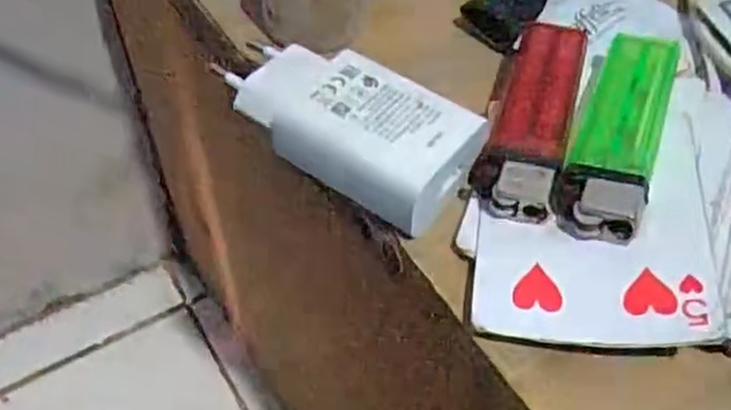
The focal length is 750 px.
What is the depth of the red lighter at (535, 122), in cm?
23.7
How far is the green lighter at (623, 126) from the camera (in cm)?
23.0
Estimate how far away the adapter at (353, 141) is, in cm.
22.8
